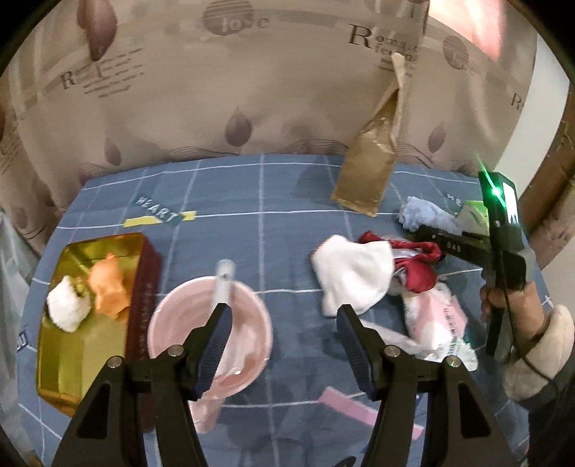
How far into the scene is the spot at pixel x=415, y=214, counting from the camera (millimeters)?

276 millimeters.

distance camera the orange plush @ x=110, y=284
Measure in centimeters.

The camera is 19.5 centimeters from the orange plush @ x=110, y=284.

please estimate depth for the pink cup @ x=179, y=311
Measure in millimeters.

169 millimeters, roughly.

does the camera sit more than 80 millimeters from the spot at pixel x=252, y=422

yep

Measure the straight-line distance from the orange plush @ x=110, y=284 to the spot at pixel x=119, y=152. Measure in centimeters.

Around 33.1 centimeters.

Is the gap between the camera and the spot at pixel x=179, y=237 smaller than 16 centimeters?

nope

